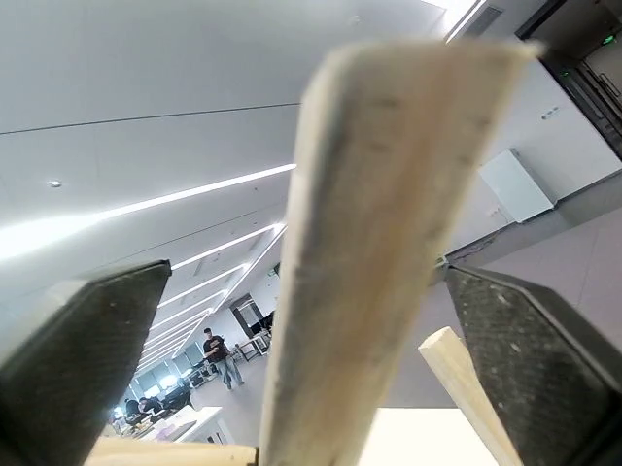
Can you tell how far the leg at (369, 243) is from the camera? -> 7.6 centimeters
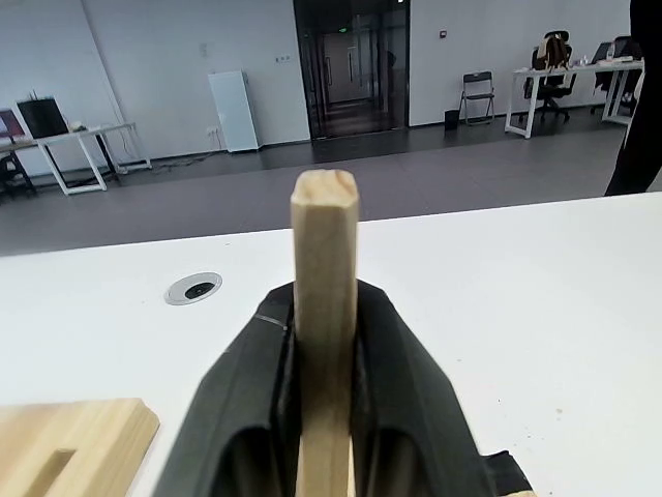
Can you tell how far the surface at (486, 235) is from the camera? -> 36.1 centimeters
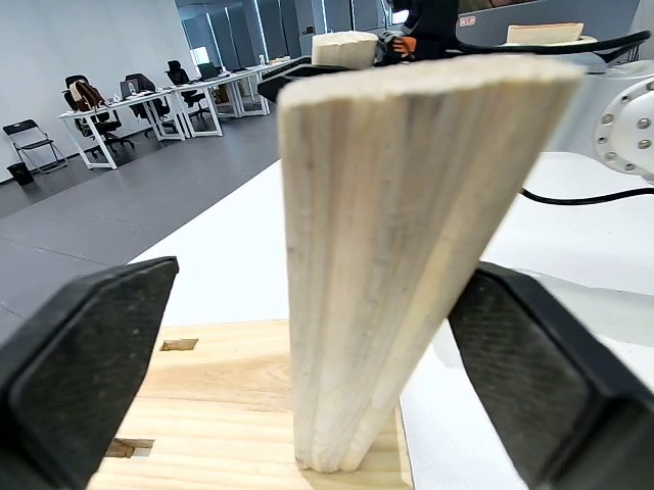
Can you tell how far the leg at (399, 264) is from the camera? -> 6.5 centimeters
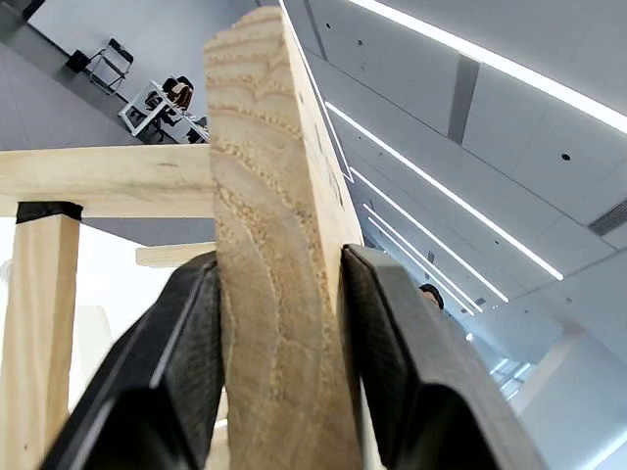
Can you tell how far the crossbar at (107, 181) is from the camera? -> 12.2 centimeters
